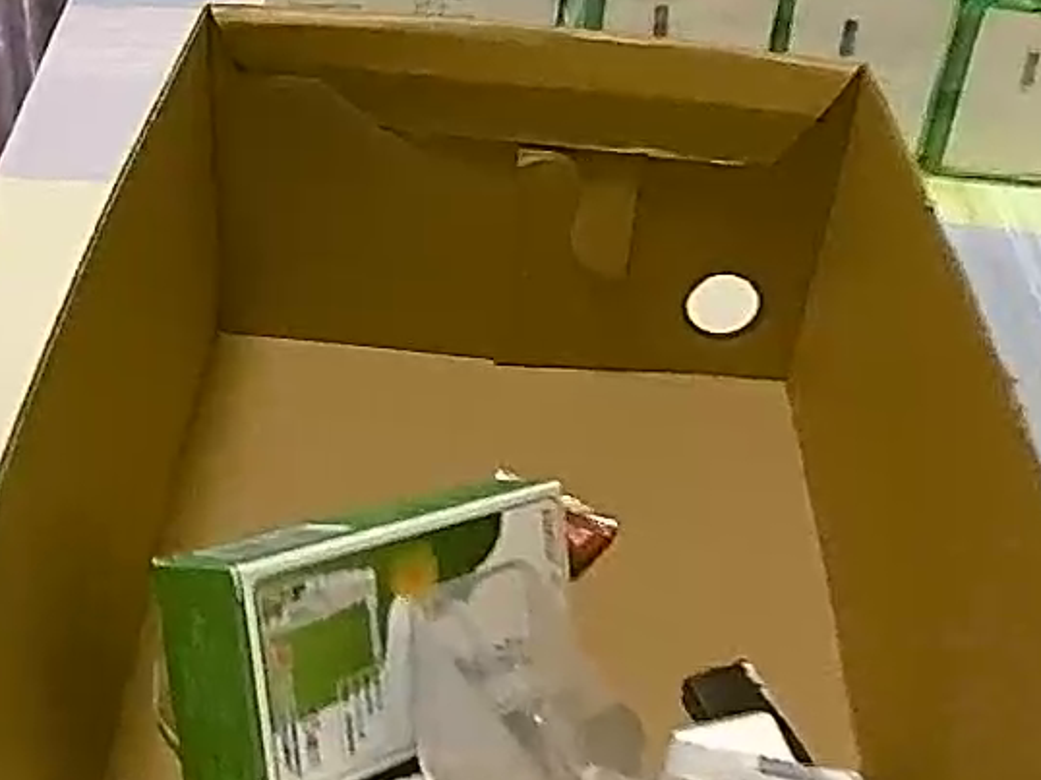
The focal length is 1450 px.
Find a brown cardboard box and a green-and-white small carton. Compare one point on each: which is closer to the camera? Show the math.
Brown cardboard box: pixel (384, 260), depth ≈ 49.0 cm
Green-and-white small carton: pixel (287, 688), depth ≈ 31.2 cm
Depths: 31.2 < 49.0
Closer: green-and-white small carton
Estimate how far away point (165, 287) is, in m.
0.419
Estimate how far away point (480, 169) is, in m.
0.461
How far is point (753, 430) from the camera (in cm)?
49.1
